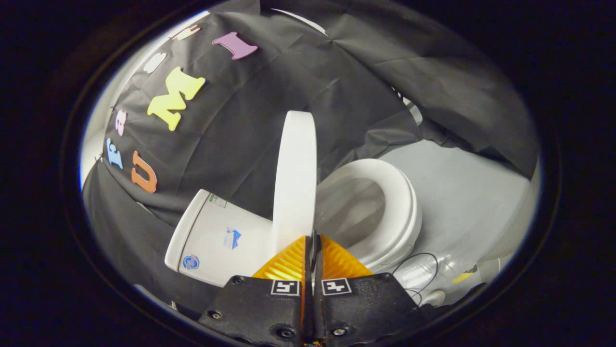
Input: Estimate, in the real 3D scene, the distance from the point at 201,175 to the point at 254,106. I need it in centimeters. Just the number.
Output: 61.5
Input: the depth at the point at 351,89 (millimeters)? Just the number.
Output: 780
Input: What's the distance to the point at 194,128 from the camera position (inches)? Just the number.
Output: 26.5
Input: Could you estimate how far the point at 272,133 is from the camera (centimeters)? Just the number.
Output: 88.3
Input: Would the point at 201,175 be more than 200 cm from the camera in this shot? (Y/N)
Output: N
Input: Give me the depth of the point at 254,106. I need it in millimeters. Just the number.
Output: 754
